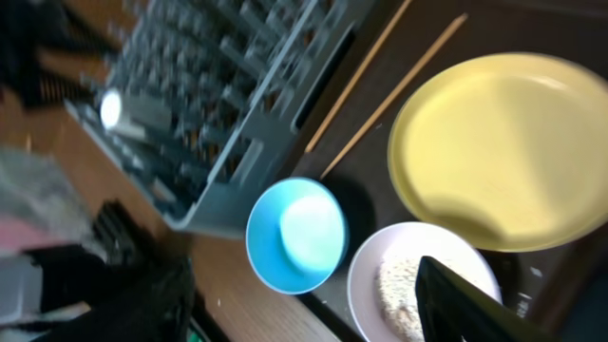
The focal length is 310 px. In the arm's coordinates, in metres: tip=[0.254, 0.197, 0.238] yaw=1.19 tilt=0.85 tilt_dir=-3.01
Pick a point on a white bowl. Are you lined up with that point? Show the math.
White bowl: pixel (421, 238)
Where the gripper would land if it went straight down: (424, 268)
Gap right in the image ~ 0.004 m
Gap up in the image ~ 0.027 m
Image right, in the arm's axes = (cos(yaw), sin(yaw)) = (cos(1.19), sin(1.19)) = (0.372, 0.928)
Image up, in the arm's axes = (-sin(yaw), cos(yaw)) = (-0.928, 0.372)
Move = gap right * image right + gap up * image up = 0.004 * (0.372, 0.928) + 0.027 * (-0.928, 0.372) = (-0.024, 0.014) m
Target = tip + move = (0.254, 0.197) + (-0.024, 0.014) = (0.230, 0.211) m
Length of the move = sqrt((-0.024)**2 + 0.014**2) = 0.028 m
Lined up (within 0.02 m)? 0.028 >= 0.02, so no
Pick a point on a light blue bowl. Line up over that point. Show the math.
Light blue bowl: pixel (296, 224)
Where the gripper would land if it went straight down: (424, 268)
Gap right in the image ~ -0.143 m
Gap up in the image ~ 0.050 m
Image right, in the arm's axes = (cos(yaw), sin(yaw)) = (cos(1.19), sin(1.19)) = (0.372, 0.928)
Image up, in the arm's axes = (-sin(yaw), cos(yaw)) = (-0.928, 0.372)
Move = gap right * image right + gap up * image up = -0.143 * (0.372, 0.928) + 0.050 * (-0.928, 0.372) = (-0.100, -0.114) m
Target = tip + move = (0.254, 0.197) + (-0.100, -0.114) = (0.154, 0.083) m
Length of the move = sqrt((-0.100)**2 + (-0.114)**2) = 0.152 m
Lined up already (within 0.02 m)? 0.152 >= 0.02, so no
